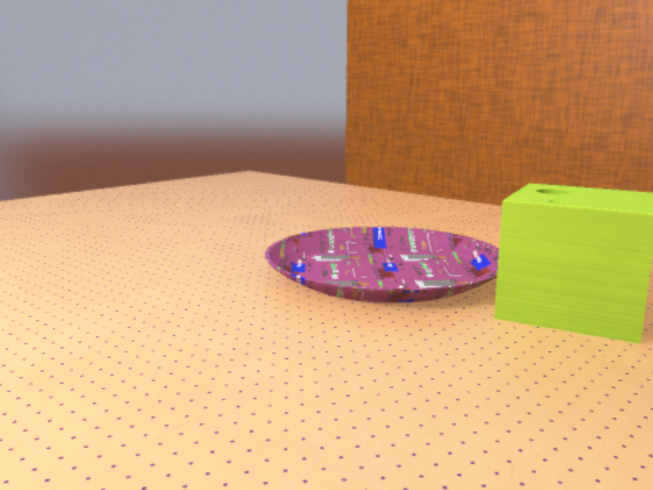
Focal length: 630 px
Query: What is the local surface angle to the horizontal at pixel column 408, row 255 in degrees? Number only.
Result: 0
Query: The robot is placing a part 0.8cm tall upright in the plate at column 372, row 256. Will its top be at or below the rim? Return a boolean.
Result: True
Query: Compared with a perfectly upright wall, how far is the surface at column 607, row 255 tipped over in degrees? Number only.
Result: 0
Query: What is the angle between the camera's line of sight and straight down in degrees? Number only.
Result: 76
